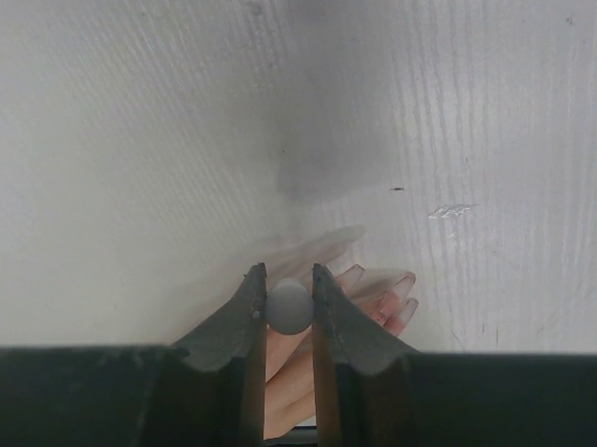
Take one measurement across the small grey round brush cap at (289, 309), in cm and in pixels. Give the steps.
Physical span ~ 1.7 cm
Opposite edges: (289, 279), (289, 334)
Apparent span = 334 - 279 = 55 px
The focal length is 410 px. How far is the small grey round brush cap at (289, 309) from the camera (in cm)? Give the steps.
Distance = focal length * physical span / apparent span = 410 * 1.7 / 55 = 12.7 cm
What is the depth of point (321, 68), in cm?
13.8
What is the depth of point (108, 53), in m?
0.144
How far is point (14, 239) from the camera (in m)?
0.206
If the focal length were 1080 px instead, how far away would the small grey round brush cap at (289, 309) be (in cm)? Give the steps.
Distance = focal length * physical span / apparent span = 1080 * 1.7 / 55 = 33.4 cm
